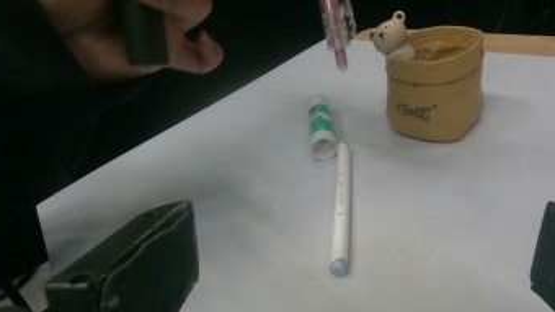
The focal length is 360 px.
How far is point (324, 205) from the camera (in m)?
0.292
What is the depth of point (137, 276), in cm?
6.5
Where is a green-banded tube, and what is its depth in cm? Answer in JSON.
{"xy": [322, 126], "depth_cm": 34.2}
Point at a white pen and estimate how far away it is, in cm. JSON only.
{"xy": [340, 209], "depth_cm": 26.8}
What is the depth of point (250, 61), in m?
0.583
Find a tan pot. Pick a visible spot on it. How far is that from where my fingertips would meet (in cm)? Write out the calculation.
Where the fingertips would meet: pixel (355, 216), depth ≈ 11.2 cm
Tan pot: pixel (435, 87), depth ≈ 27.7 cm
Forward = object depth − fingertip depth = 27.7 − 11.2 = 16.5 cm
Right of the fingertips ≈ 7.5 cm
Down from the fingertips ≈ -9.1 cm
Distance = √(forward² + right² + down²) = √(16.5² + 7.5² + (-9.1)²) = 20.3 cm
